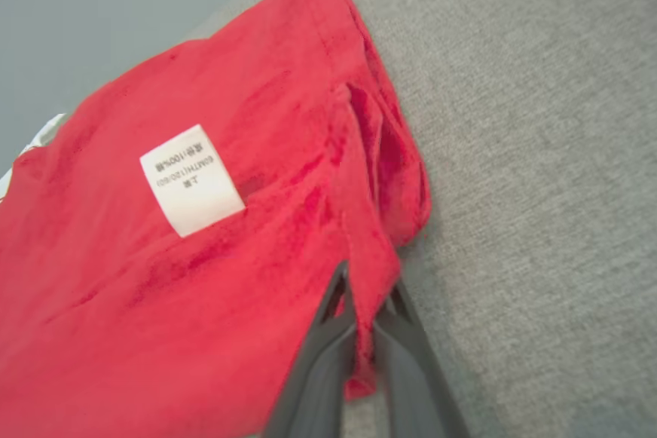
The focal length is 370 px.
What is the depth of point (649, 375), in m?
0.080
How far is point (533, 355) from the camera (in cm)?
9.0
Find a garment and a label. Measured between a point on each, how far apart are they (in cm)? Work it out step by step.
Garment: at (92, 339), depth ~ 14.8 cm
Label: at (192, 186), depth ~ 13.9 cm
Gap in the image plane ~ 7.5 cm
Depth gap = 14.8 - 13.9 = 0.9 cm
Straight-line distance = sqrt(gap in the image plane**2 + depth gap**2) = sqrt(7.5**2 + 0.9**2) = 7.6 cm
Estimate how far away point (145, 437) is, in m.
0.121
